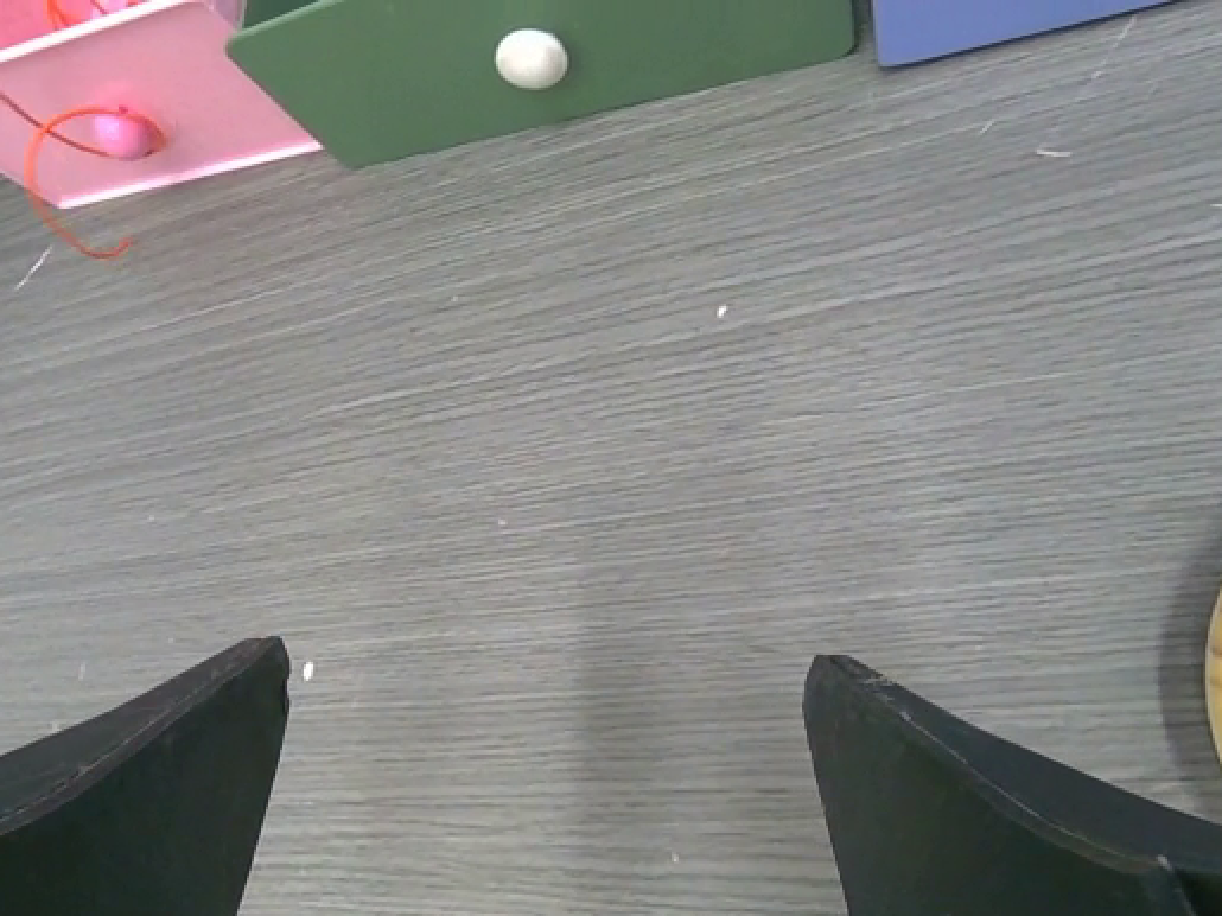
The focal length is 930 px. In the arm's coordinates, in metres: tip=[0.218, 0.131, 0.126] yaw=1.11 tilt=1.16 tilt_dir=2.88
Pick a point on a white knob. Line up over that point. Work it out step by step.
White knob: pixel (532, 58)
Spot straight below the gripper: (720, 730)
Offset right in the image: about -0.038 m
Offset up in the image: about 0.192 m
Image right, in the arm's axes = (cos(yaw), sin(yaw)) = (cos(1.11), sin(1.11)) = (0.445, 0.896)
Image up, in the arm's axes = (-sin(yaw), cos(yaw)) = (-0.896, 0.445)
Move = offset right * image right + offset up * image up = -0.038 * (0.445, 0.896) + 0.192 * (-0.896, 0.445) = (-0.189, 0.051) m
New position = tip + move = (0.218, 0.131) + (-0.189, 0.051) = (0.029, 0.182) m
Distance to move = sqrt((-0.189)^2 + 0.051^2) = 0.196 m
Lined up already (within 0.02 m)? 0.196 >= 0.02, so no
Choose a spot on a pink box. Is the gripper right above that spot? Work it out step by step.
Pink box: pixel (153, 60)
Spot straight below the gripper: (720, 730)
Offset right in the image: about -0.168 m
Offset up in the image: about 0.218 m
Image right, in the arm's axes = (cos(yaw), sin(yaw)) = (cos(1.11), sin(1.11)) = (0.445, 0.896)
Image up, in the arm's axes = (-sin(yaw), cos(yaw)) = (-0.896, 0.445)
Move = offset right * image right + offset up * image up = -0.168 * (0.445, 0.896) + 0.218 * (-0.896, 0.445) = (-0.270, -0.054) m
New position = tip + move = (0.218, 0.131) + (-0.270, -0.054) = (-0.052, 0.077) m
Distance to move = sqrt((-0.270)^2 + (-0.054)^2) = 0.275 m
Lined up (within 0.02 m)? 0.275 >= 0.02, so no
